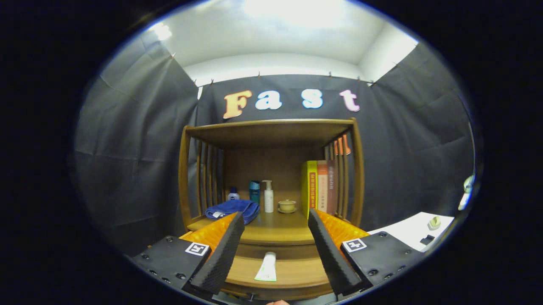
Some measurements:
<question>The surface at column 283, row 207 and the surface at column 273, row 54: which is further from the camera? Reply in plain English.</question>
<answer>Between the surface at column 283, row 207 and the surface at column 273, row 54, the more distant from the lens is the surface at column 273, row 54.</answer>
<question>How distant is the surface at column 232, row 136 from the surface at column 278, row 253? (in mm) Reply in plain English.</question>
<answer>The 3D distance between the surface at column 278, row 253 and the surface at column 232, row 136 comes to 528 millimeters.</answer>
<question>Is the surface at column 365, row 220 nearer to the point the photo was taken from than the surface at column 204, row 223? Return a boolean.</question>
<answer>false</answer>
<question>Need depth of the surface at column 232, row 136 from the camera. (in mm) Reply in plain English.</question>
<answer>The camera sees the surface at column 232, row 136 at a depth of 547 millimeters.</answer>
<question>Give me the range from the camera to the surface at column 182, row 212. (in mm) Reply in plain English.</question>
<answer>The camera's distance to the surface at column 182, row 212 comes out to 382 millimeters.</answer>
